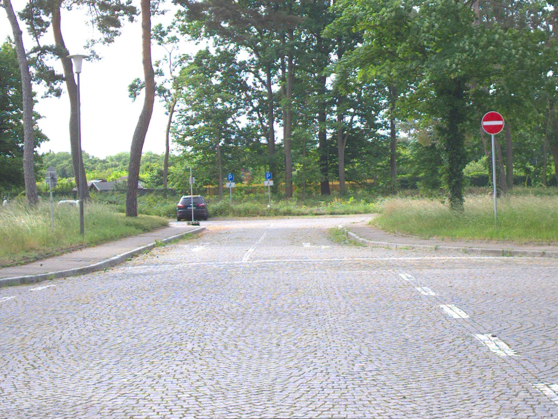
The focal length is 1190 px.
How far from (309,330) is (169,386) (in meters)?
3.56

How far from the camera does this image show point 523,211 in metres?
30.3

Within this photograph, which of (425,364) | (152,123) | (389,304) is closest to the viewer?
(425,364)

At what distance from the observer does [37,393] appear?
29.7ft

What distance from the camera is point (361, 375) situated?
9.56m

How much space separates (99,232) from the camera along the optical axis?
3521cm

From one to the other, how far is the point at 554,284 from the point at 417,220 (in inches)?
868

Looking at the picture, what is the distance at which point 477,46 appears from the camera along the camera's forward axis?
32508 millimetres

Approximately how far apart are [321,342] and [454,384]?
9.01 feet

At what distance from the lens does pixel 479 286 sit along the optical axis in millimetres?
17842

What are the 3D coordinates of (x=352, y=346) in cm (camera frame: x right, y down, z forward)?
(69, 128, 1123)

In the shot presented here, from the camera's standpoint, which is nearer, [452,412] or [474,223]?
[452,412]

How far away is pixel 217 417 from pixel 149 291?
10421 mm

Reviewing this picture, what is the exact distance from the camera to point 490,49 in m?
32.6

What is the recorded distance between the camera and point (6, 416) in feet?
26.8

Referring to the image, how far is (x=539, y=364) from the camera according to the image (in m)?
10.1

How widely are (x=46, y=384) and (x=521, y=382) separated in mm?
3742

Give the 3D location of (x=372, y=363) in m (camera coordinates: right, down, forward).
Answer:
(0.80, 1.31, 10.24)

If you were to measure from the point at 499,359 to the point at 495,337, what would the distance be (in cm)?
140

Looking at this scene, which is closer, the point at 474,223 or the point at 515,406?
the point at 515,406

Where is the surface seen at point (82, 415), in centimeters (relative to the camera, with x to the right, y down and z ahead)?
(-134, 139, 812)

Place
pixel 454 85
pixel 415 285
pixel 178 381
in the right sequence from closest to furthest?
pixel 178 381, pixel 415 285, pixel 454 85

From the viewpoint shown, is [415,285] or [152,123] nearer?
[415,285]
